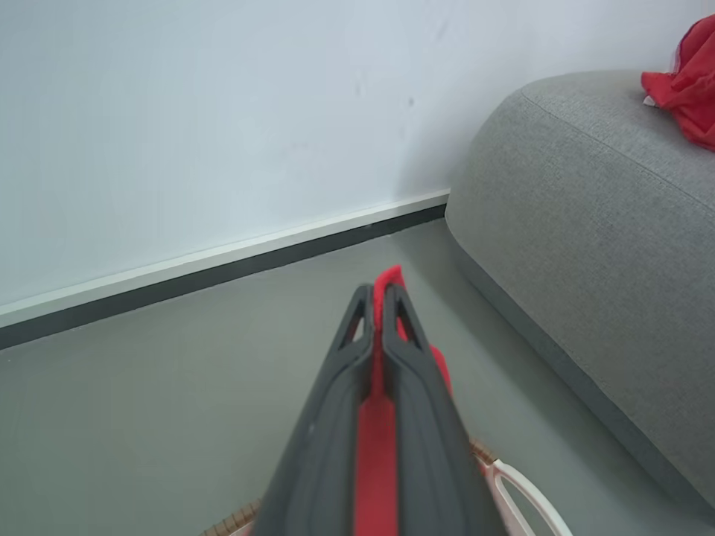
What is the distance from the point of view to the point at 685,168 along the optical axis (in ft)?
1.037

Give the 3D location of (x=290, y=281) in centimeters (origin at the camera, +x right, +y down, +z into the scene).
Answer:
(-10.8, 2.2, 60.5)

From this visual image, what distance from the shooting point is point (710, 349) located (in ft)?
0.954

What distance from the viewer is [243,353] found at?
1.657 ft

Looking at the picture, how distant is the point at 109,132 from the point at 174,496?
0.392 metres

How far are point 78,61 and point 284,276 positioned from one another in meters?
0.369

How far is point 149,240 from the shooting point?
48.3cm

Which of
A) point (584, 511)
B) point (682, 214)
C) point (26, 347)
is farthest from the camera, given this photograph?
point (26, 347)

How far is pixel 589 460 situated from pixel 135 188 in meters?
0.663

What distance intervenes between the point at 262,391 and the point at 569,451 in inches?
16.33

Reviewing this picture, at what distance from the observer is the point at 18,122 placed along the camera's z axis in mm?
339

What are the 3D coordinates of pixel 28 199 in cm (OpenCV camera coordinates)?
(-34.6, -7.3, 38.4)

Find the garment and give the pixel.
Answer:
(375,440)

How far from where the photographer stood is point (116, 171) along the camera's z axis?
0.409 meters

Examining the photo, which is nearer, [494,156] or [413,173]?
[494,156]

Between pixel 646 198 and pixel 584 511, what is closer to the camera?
pixel 646 198

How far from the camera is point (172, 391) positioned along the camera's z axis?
1.499 feet

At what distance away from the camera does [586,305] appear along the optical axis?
0.382 meters
